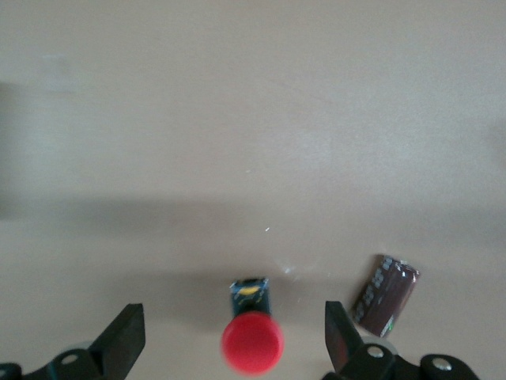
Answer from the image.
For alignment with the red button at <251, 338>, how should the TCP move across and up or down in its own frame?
8 millimetres to the right / 27 millimetres down.
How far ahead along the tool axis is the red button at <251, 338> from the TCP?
Roughly 19 millimetres.
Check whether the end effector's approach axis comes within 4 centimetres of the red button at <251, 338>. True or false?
True.
